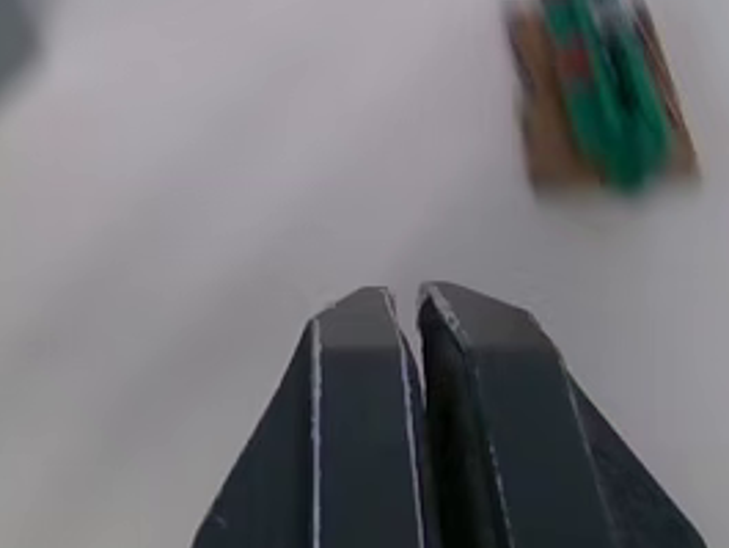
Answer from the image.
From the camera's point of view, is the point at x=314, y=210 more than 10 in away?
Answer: No
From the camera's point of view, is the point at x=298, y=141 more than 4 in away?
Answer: Yes
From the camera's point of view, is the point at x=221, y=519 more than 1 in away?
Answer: Yes
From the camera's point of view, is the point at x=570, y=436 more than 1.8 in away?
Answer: Yes
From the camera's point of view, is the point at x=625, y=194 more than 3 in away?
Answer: Yes
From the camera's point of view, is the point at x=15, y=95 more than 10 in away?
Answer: No
